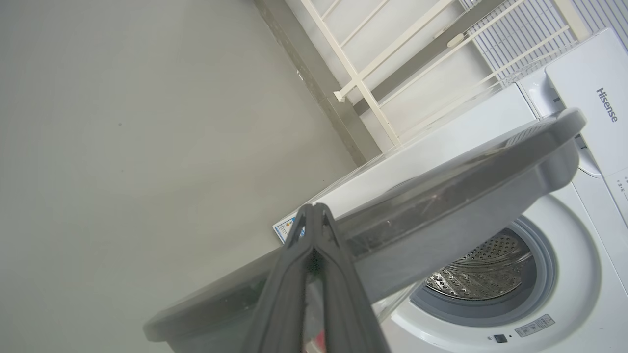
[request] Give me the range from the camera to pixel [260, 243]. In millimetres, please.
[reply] 812mm
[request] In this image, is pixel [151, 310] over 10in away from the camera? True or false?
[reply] true
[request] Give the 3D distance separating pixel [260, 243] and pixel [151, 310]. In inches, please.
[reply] 14.2in
